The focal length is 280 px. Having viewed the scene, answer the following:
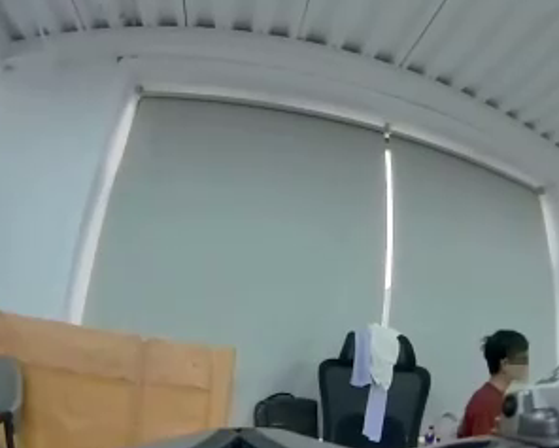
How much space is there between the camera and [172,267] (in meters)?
1.44

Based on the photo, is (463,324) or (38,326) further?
(463,324)

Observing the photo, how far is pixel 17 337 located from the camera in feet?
3.06

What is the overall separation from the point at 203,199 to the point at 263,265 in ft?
1.70

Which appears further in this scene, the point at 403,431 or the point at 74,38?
the point at 74,38

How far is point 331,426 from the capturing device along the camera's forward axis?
1.05 meters

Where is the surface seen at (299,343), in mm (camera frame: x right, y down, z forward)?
(121, 636, 1454)

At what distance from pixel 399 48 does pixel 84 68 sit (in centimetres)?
209.9

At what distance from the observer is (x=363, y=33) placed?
174.0 cm

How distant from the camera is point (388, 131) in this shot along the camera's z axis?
6.740 ft

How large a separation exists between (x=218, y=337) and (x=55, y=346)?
0.81m

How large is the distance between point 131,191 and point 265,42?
4.220 ft

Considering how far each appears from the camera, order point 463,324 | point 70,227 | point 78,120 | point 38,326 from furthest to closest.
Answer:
point 463,324 > point 78,120 > point 70,227 > point 38,326

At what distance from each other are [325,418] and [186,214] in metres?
1.28

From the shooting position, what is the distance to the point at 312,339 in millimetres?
1477

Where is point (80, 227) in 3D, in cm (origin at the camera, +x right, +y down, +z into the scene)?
(-100.5, -1.7, 124.3)

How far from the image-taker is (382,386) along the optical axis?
1104mm

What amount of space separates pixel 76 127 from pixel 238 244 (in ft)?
3.99

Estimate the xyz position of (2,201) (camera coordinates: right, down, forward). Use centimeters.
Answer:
(-154.5, -21.1, 118.9)

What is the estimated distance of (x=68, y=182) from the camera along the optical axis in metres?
1.31

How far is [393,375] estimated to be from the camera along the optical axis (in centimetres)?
113.7

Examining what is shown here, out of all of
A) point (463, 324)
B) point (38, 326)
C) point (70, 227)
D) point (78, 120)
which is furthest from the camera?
point (463, 324)

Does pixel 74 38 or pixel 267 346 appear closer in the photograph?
pixel 267 346
